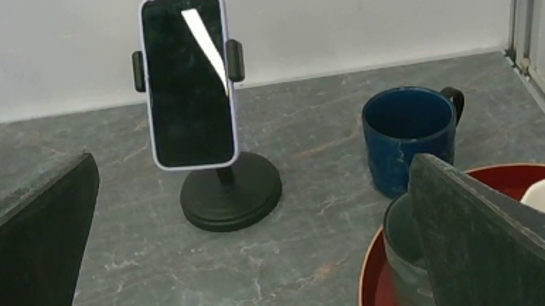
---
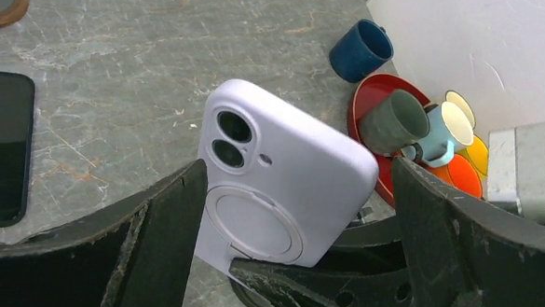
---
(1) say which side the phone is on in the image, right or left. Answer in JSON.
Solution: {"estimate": "left"}
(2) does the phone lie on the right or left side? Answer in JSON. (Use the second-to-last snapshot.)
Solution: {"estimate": "left"}
